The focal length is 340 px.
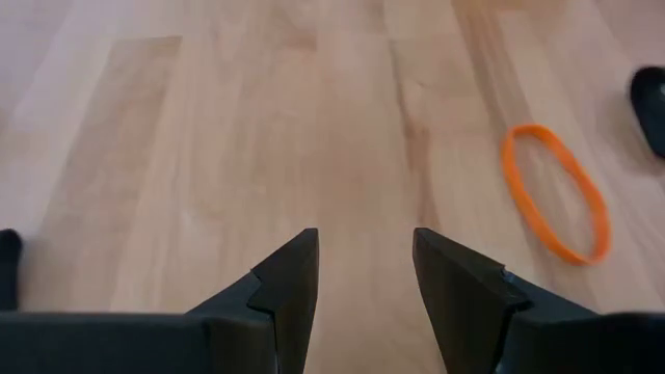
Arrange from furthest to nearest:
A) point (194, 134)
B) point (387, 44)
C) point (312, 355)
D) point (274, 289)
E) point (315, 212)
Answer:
point (387, 44) > point (194, 134) > point (315, 212) > point (312, 355) > point (274, 289)

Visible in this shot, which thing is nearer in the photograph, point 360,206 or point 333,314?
point 333,314

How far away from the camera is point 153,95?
0.205 meters

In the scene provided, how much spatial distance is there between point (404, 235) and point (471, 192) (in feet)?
0.132

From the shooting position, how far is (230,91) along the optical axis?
0.666 feet

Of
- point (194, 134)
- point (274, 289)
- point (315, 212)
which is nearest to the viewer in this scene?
point (274, 289)

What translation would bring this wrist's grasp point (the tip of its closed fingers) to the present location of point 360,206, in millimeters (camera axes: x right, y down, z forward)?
(2, -11, 53)

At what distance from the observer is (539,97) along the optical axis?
18.9 centimetres

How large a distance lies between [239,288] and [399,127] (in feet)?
0.460

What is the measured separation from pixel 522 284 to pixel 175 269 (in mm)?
141

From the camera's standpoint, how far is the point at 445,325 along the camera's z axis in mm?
84

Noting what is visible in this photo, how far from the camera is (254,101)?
19.8 cm

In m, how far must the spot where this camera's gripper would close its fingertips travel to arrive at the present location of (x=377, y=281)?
0.042

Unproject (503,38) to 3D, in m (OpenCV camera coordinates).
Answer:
(0.107, -0.097, 0.213)

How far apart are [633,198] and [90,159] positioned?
0.913 ft

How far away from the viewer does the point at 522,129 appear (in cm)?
17.8

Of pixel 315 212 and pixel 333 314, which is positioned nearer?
pixel 333 314

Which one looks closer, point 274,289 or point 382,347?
point 274,289

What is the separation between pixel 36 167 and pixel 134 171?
57 mm

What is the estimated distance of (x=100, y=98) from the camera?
20.7 centimetres

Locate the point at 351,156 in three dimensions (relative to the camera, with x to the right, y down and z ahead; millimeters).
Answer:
(9, -18, 177)

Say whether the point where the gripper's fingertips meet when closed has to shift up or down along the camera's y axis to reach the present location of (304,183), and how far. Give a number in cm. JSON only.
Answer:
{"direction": "up", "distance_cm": 2.3}

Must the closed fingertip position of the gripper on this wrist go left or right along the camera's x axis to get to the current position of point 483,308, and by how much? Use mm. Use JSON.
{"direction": "right", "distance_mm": 19}

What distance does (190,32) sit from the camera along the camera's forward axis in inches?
9.13

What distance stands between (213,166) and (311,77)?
80 mm

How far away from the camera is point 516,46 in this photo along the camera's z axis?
210 mm

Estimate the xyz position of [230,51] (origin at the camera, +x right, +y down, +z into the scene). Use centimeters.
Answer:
(-6.9, -9.1, 22.1)
